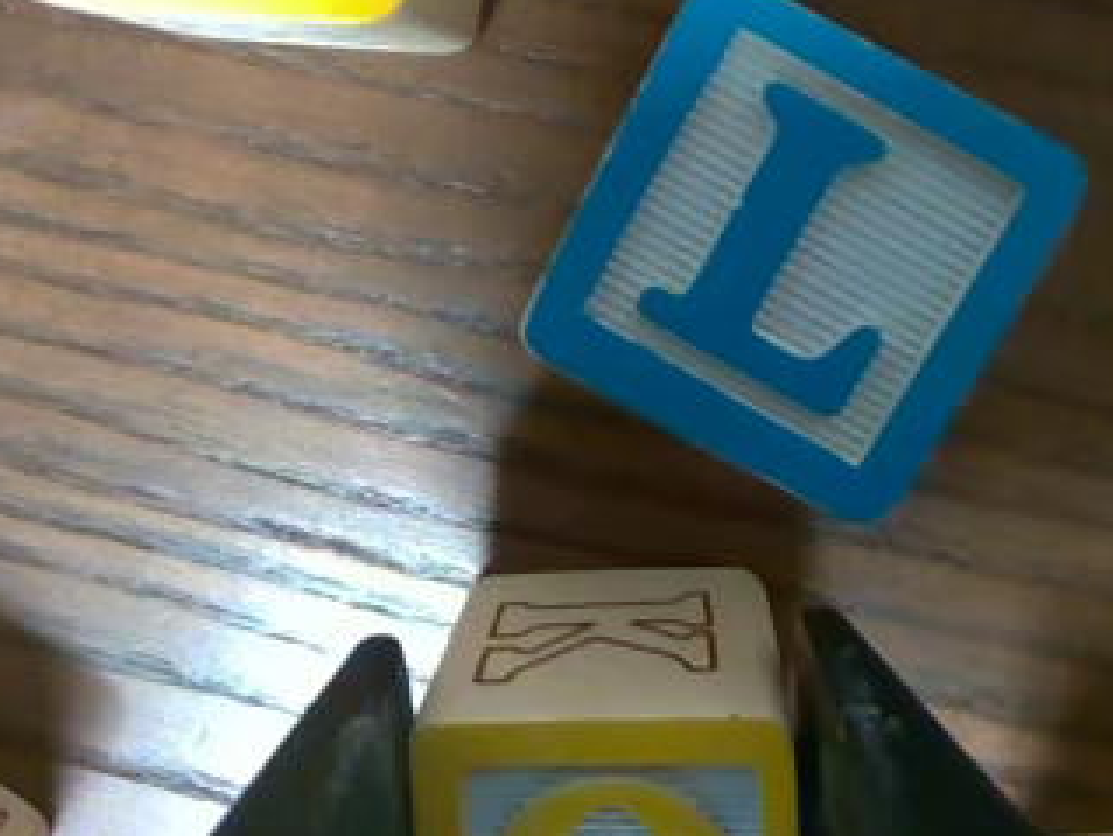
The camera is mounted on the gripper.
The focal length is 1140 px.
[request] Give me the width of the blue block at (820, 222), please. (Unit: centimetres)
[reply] 2.9 centimetres
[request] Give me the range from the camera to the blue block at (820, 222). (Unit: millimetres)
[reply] 78 millimetres
